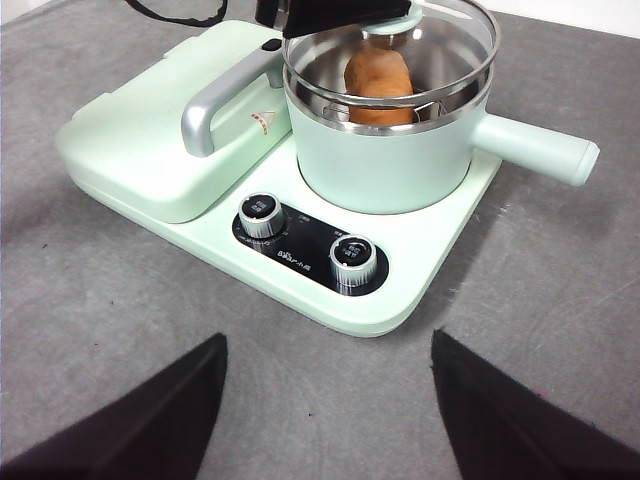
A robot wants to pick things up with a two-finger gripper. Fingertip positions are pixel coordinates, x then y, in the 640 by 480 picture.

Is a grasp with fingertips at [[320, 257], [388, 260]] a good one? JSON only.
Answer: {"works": true}

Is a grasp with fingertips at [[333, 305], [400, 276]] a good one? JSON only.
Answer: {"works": false, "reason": "slips"}

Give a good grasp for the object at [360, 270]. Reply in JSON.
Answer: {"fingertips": [[315, 265], [391, 263]]}

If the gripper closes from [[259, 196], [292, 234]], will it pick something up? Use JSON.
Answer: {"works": true}

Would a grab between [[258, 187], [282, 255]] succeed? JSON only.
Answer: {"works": true}

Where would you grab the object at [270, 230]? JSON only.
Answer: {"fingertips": [[237, 208], [289, 234]]}

